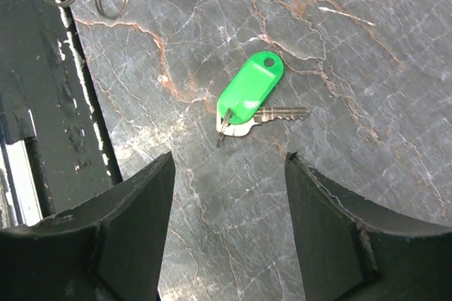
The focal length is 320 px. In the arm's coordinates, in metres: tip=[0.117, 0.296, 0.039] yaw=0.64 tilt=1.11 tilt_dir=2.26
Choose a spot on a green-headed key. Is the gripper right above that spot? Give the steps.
Green-headed key: at (250, 90)
Going straight down, the gripper lands at: (235, 166)
Offset right in the image ≈ 0.010 m
Offset up in the image ≈ 0.041 m
Image right, in the arm's axes = (cos(yaw), sin(yaw)) = (cos(0.64), sin(0.64)) = (0.802, 0.597)
Image up, in the arm's axes = (-sin(yaw), cos(yaw)) = (-0.597, 0.802)
Move = offset right × image right + offset up × image up = 0.010 × (0.802, 0.597) + 0.041 × (-0.597, 0.802) = (-0.016, 0.039) m
New position = tip + move = (0.117, 0.296) + (-0.016, 0.039) = (0.101, 0.335) m
Length of the move = √((-0.016)² + 0.039²) = 0.042 m
Lined up (within 0.02 m)? 0.042 ≥ 0.02, so no
